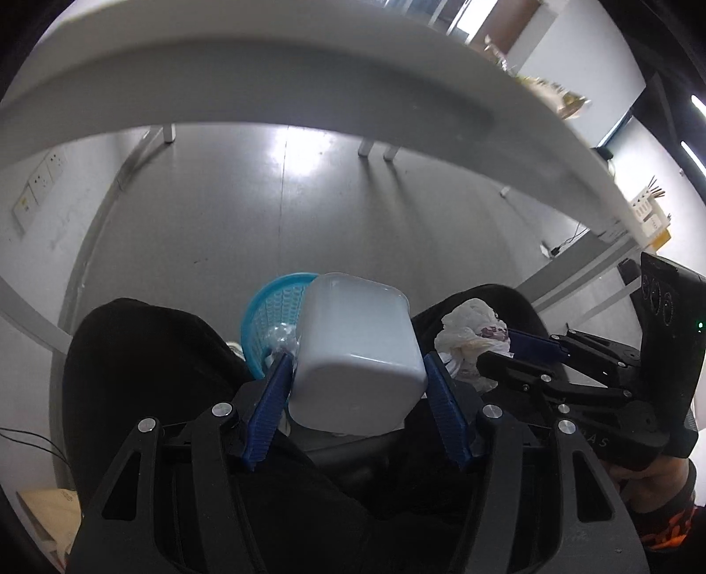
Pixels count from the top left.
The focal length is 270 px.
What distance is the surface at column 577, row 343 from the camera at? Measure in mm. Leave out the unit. 154
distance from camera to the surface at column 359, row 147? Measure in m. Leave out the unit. 1.264
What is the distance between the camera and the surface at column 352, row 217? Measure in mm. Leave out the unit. 1033
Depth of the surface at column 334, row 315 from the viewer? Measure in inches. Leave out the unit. 4.4
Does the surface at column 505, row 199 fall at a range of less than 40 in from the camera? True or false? False
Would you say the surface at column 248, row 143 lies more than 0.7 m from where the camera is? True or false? True
